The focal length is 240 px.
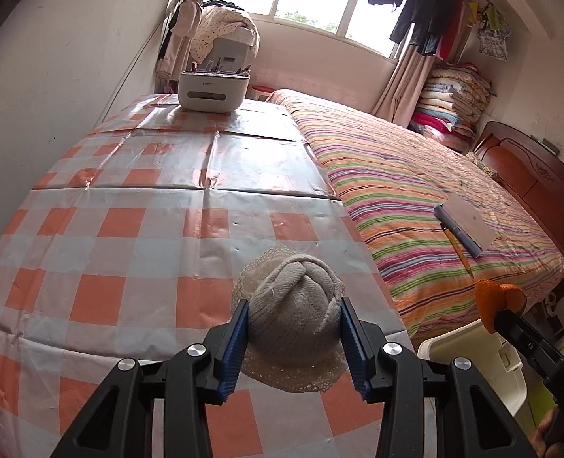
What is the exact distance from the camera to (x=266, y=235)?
0.298 metres

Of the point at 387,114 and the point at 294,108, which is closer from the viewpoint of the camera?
the point at 294,108

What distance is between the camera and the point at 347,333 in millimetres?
94

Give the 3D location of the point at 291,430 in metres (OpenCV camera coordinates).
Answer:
(0.005, 0.152, 0.137)

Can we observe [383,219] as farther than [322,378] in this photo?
Yes

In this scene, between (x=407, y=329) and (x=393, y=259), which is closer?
(x=407, y=329)

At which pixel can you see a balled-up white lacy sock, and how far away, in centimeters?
(293,321), 9.8 centimeters

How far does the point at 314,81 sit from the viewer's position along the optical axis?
2.258 meters

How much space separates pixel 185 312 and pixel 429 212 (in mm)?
496

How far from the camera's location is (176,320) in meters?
0.188

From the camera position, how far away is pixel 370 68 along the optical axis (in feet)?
7.162

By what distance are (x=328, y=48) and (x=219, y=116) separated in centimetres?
222.4

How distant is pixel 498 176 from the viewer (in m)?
1.445

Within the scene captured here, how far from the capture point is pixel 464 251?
0.382m

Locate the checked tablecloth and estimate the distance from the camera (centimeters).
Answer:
(136,211), 27.6 centimeters

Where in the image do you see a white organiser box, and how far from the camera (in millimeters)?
(214, 91), 573 millimeters

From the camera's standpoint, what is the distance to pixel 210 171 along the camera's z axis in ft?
1.257

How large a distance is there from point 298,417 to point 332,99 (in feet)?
9.304

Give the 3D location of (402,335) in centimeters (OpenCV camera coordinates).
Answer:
(13.1, 11.5, 22.4)

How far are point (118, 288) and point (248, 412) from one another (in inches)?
6.41
